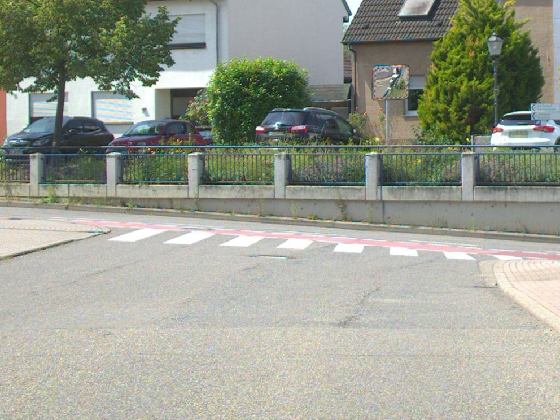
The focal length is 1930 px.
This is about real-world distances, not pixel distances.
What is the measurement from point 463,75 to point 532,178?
17152 millimetres

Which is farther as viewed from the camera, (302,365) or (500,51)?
(500,51)

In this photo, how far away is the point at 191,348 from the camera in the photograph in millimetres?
14250

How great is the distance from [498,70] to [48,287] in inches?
1665

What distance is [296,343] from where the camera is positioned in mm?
14473

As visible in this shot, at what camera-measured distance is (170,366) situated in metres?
12.7

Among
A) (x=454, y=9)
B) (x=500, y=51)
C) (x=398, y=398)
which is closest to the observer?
(x=398, y=398)

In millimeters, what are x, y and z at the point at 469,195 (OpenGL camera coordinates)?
(4634, 345, -47070)

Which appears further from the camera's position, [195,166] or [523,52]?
[523,52]

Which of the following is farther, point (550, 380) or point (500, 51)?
point (500, 51)

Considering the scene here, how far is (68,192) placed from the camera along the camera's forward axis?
173 feet

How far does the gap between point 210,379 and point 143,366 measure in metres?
0.81

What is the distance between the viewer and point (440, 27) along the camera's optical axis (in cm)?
6986

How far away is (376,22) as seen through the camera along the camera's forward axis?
71.7 meters

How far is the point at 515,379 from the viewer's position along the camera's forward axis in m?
12.1

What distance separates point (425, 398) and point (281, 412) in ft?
3.77

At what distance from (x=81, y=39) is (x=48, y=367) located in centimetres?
4150

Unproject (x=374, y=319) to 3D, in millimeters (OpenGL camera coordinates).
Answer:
(864, -995, -17731)

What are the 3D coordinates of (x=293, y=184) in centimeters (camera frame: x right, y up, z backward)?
(35, 64, -4933)

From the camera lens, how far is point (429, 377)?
39.5 feet

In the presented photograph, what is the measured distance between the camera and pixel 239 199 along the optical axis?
165 ft

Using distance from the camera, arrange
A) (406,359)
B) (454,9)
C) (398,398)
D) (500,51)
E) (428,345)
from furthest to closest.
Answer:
(454,9)
(500,51)
(428,345)
(406,359)
(398,398)

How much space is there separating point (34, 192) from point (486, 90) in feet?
54.9
